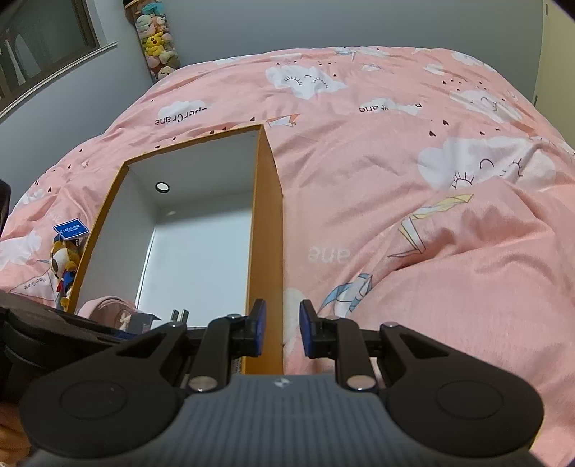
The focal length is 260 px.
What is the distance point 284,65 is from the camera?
0.726 meters

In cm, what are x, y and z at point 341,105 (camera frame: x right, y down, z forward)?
(14.5, -33.7, 59.7)

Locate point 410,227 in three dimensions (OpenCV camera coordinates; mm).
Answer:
(117, -14, 230)

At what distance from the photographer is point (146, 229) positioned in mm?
393

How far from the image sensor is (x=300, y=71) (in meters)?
0.718

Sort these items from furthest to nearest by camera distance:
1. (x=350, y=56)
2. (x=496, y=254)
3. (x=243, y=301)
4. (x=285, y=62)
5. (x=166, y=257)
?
(x=350, y=56)
(x=285, y=62)
(x=166, y=257)
(x=243, y=301)
(x=496, y=254)

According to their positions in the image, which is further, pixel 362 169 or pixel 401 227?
pixel 362 169

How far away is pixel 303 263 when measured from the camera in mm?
308

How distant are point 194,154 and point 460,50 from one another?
2.190 m

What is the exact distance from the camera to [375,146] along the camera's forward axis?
0.360m

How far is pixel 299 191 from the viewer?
383 mm

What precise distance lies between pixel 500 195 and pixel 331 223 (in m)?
0.200

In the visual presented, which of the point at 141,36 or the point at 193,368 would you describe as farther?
the point at 141,36

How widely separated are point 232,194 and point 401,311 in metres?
0.315

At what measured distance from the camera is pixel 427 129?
1.157ft

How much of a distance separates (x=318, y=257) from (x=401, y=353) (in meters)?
0.238

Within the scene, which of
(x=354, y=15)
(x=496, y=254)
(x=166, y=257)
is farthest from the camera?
(x=354, y=15)

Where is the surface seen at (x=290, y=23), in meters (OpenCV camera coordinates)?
(0.051, -1.602, 1.500)

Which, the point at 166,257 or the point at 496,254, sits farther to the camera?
the point at 166,257

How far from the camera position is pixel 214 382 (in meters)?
0.056

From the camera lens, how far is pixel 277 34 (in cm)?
158.2

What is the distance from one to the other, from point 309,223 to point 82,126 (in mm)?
1831

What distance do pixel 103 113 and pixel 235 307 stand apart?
195.2 cm
